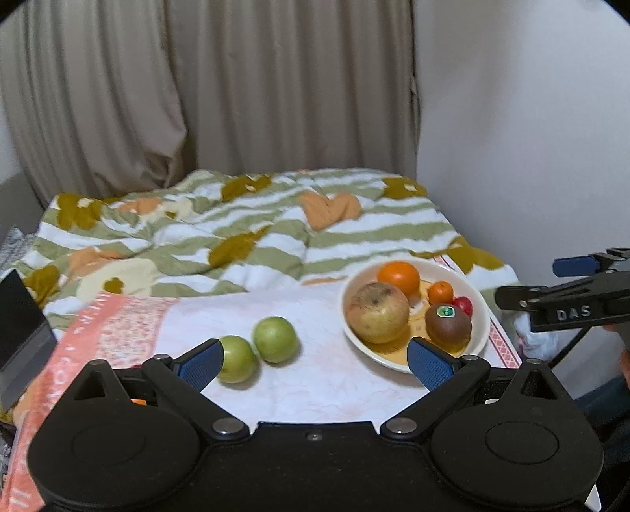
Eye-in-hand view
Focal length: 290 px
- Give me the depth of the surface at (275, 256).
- The camera is 74.5 centimeters from the surface at (275, 256).
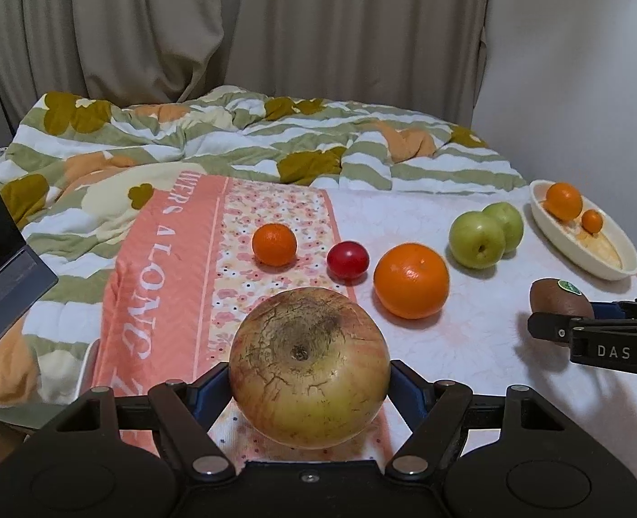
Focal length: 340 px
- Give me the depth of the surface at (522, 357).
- The camera is 22.8 centimeters from the surface at (522, 357).
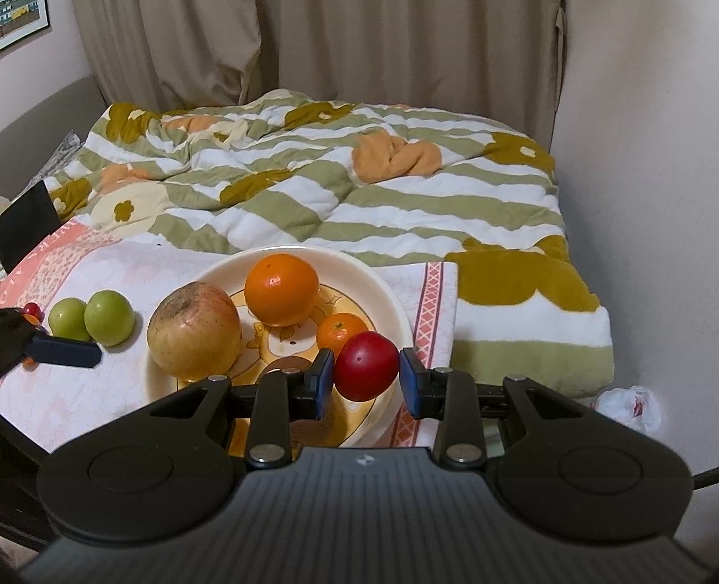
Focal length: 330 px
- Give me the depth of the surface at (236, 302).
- The camera is 28.1 centimeters from the surface at (236, 302).
